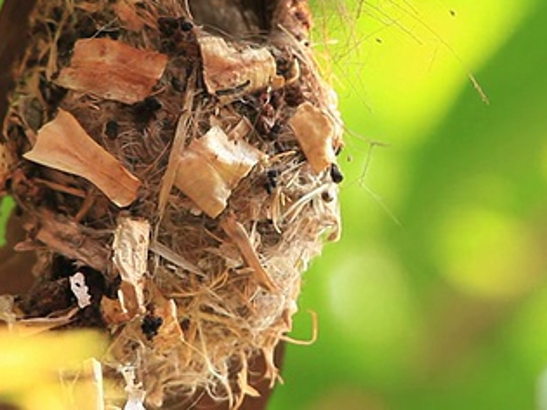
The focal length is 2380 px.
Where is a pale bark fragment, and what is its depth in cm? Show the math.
Location: (82, 158)
Edge pixels: (40, 129), (134, 193)
Apparent size = √((134 − 40)² + (193 − 129)²) = 114 px
Real size ≈ 2.0 cm
Distance from the camera = focal length × real size ÷ apparent size = 2380 × 2.0 ÷ 114 = 41.8 cm
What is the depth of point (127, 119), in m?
0.419
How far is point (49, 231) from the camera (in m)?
0.413
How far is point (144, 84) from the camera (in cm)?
42.0
